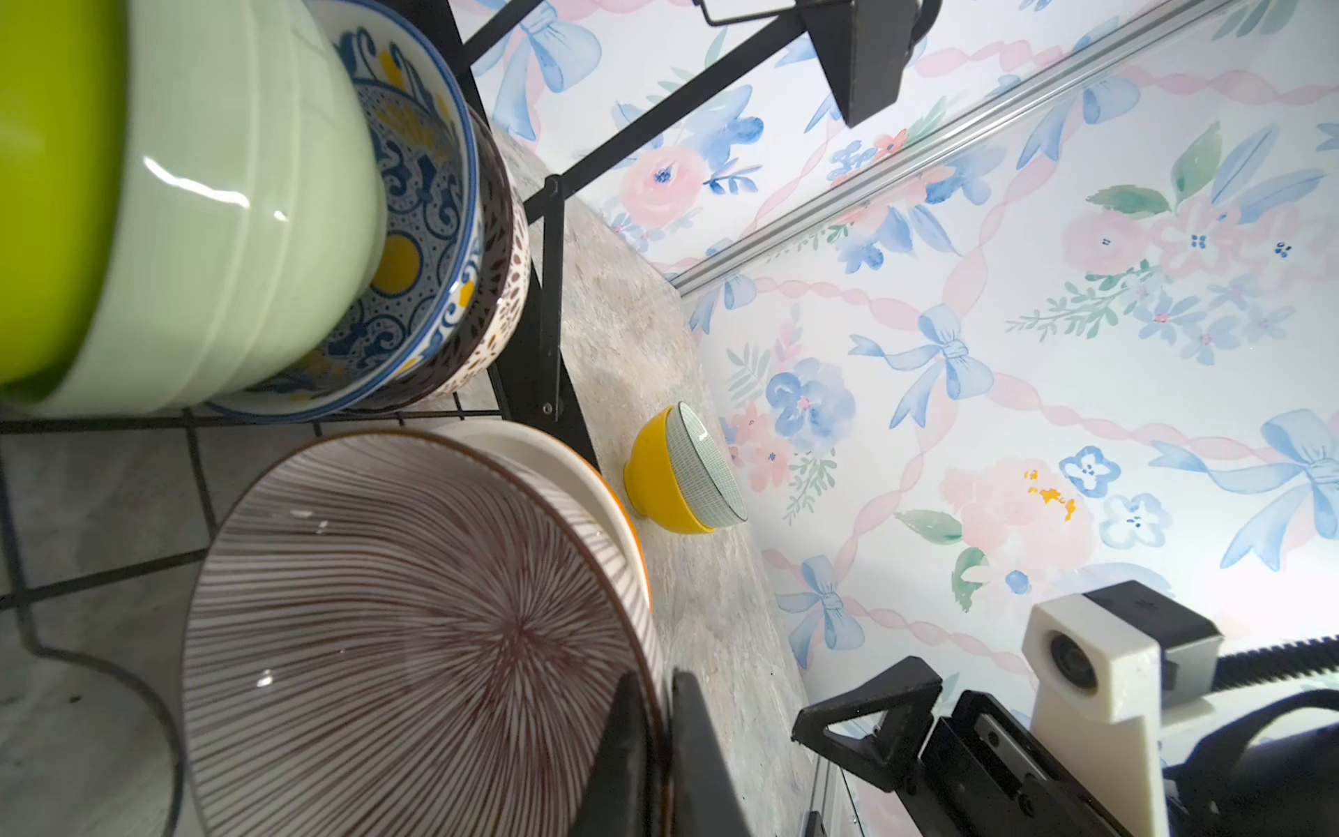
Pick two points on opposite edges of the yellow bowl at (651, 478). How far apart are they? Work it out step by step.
Actual size: about 8.5 cm
Edge pixels: (642, 428), (677, 532)
Size in pixels = sqrt((677 - 642)^2 + (532 - 428)^2) = 110 px
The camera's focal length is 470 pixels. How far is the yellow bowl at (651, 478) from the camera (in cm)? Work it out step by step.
Distance from the camera = focal length * actual size / size in pixels = 470 * 8.5 / 110 = 36.3 cm
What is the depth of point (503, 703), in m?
0.131
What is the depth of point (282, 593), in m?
0.112
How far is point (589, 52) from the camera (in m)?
0.421
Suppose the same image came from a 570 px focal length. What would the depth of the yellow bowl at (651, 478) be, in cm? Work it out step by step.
Distance from the camera = focal length * actual size / size in pixels = 570 * 8.5 / 110 = 44.0 cm
